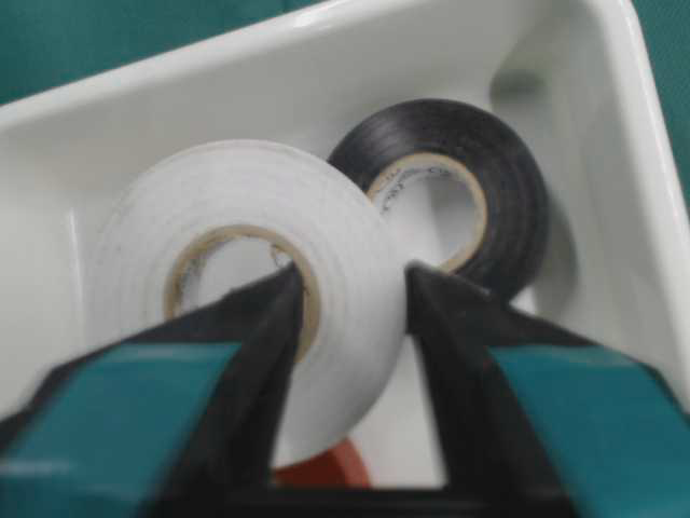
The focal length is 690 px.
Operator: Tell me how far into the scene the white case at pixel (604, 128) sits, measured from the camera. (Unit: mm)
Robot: 180mm
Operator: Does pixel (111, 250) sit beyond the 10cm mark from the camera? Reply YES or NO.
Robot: YES
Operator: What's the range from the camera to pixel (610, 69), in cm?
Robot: 17.1cm
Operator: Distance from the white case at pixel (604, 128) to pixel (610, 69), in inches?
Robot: 0.6in
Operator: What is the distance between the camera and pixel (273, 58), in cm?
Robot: 19.9cm
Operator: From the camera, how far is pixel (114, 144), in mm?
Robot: 234mm
